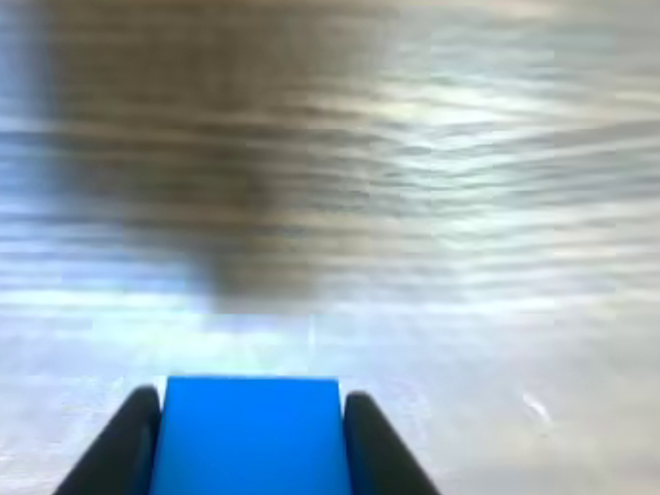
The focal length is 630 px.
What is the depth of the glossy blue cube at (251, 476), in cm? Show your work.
Real size: about 2.3 cm
Opposite edges: (154, 476), (347, 476)
Size in pixels = 347 - 154 = 193 px
Distance from the camera = focal length * real size / size in pixels = 630 * 2.3 / 193 = 7.5 cm
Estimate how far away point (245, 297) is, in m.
0.127
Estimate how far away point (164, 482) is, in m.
0.075
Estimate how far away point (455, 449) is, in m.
0.151
